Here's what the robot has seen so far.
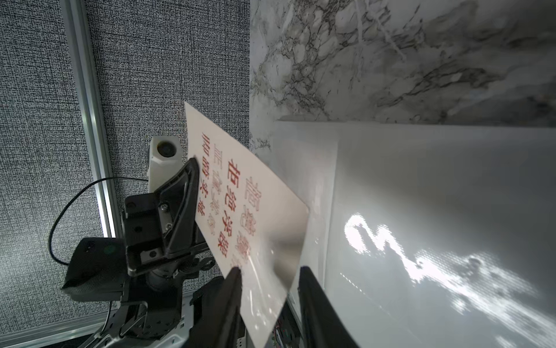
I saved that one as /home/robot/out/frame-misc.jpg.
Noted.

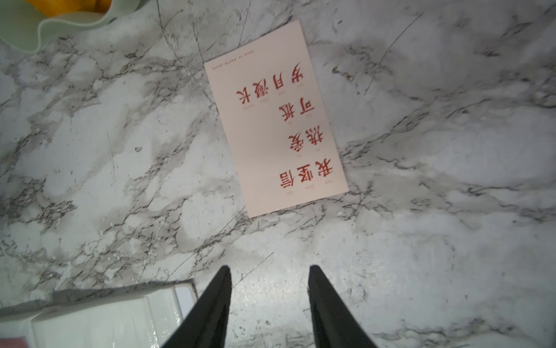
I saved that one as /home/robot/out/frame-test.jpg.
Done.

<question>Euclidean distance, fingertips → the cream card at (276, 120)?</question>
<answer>12.6 cm</answer>
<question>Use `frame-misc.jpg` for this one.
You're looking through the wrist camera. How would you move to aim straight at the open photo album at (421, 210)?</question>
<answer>right by 8.6 cm, up by 1.8 cm</answer>
